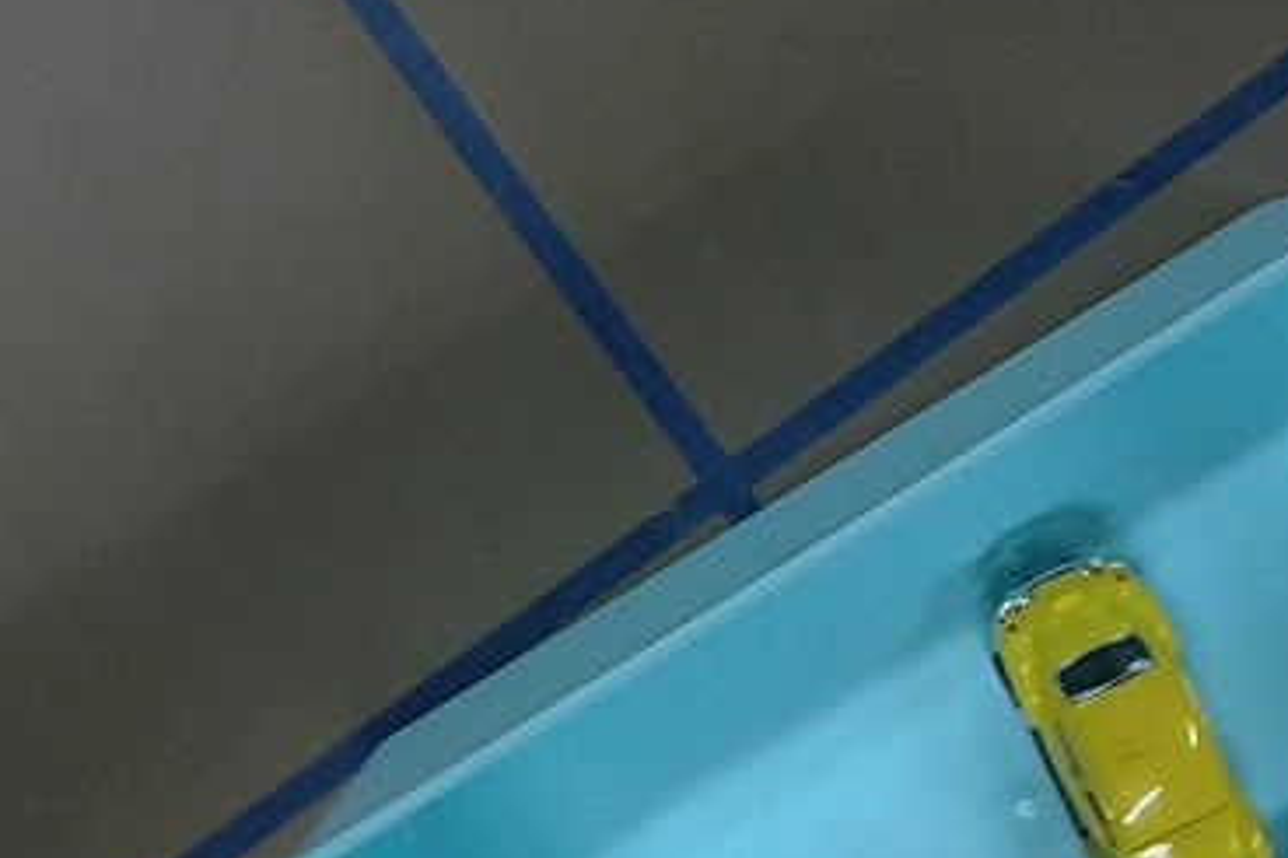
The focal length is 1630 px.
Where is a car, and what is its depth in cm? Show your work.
Location: (1086, 660)
Edge pixels: (1055, 780), (1202, 707)
Size in pixels = √((1202 - 1055)² + (780 - 707)²) = 164 px
Actual size ≈ 4.5 cm
Depth = focal length · actual size / size in pixels = 1630 · 4.5 / 164 = 44.7 cm
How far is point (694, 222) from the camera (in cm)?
43.6
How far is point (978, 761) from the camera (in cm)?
46.0
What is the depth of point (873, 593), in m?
0.451
